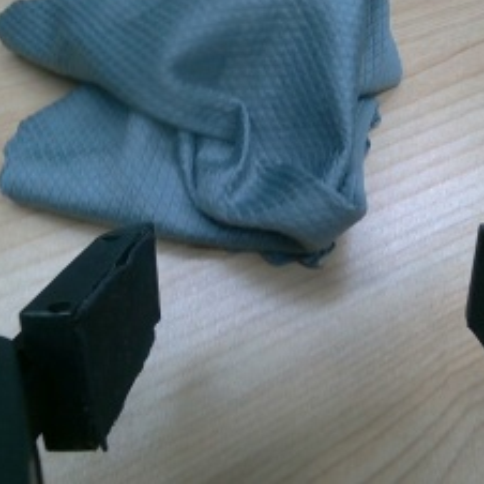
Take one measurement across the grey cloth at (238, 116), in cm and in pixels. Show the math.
Actual span ≈ 11.4 cm
Endpoints: (31, 116), (375, 116)
Span in the image = 375 − 31 = 344 px
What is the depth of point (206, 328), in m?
0.125
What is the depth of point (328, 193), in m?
0.113
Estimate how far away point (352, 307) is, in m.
0.129
